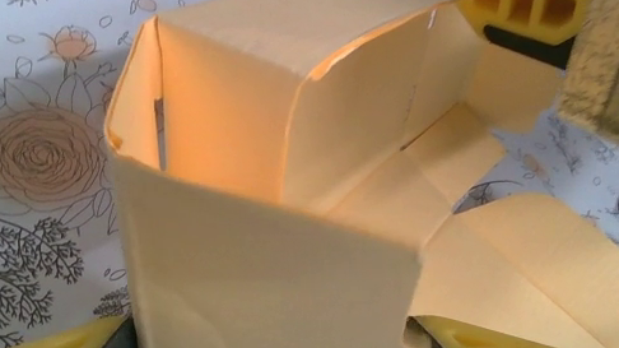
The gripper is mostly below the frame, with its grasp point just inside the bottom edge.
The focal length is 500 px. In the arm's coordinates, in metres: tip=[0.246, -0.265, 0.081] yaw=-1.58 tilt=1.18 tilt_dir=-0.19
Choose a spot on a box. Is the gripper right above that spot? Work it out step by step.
Box: pixel (274, 297)
Spot straight below the gripper: (273, 339)
Error right in the picture ≈ -0.011 m
Error up in the picture ≈ -0.003 m
Picture right, in the arm's axes = (cos(yaw), sin(yaw)) = (cos(-1.58), sin(-1.58)) = (-0.009, -1.000)
Picture up, in the arm's axes = (-sin(yaw), cos(yaw)) = (1.000, -0.009)
Move = error right × picture right + error up × picture up = -0.011 × (-0.009, -1.000) + (-0.003) × (1.000, -0.009) = (-0.003, 0.011) m
Goal = tip + move = (0.246, -0.265) + (-0.003, 0.011) = (0.243, -0.254) m
Distance to move = √((-0.003)² + 0.011²) = 0.011 m
Lined up (within 0.02 m)? 0.011 < 0.02, so yes
